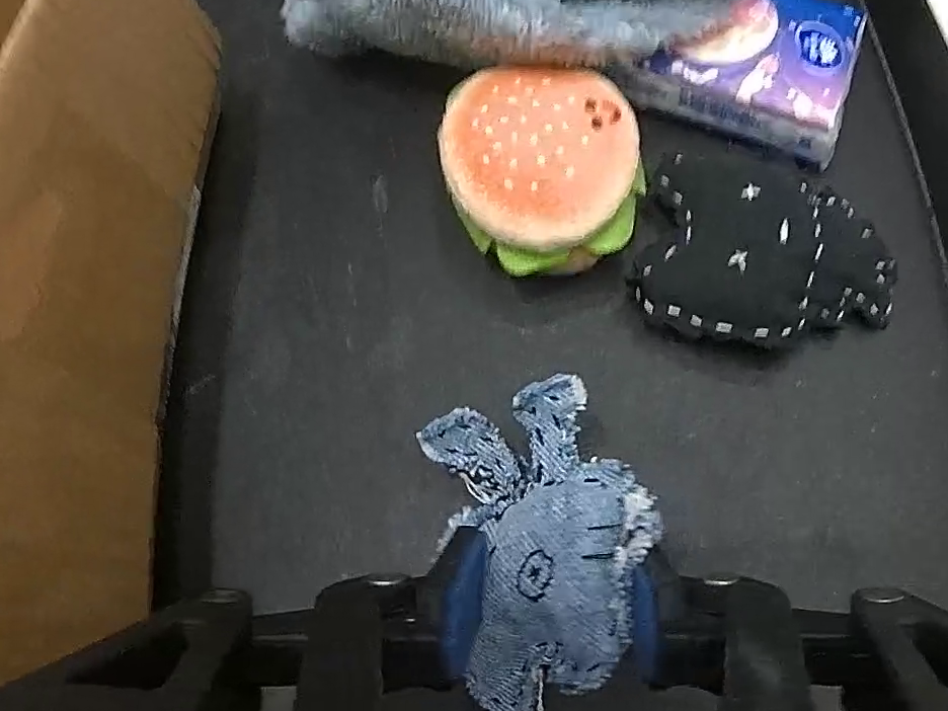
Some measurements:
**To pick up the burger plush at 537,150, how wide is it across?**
Close to 4.6 centimetres.

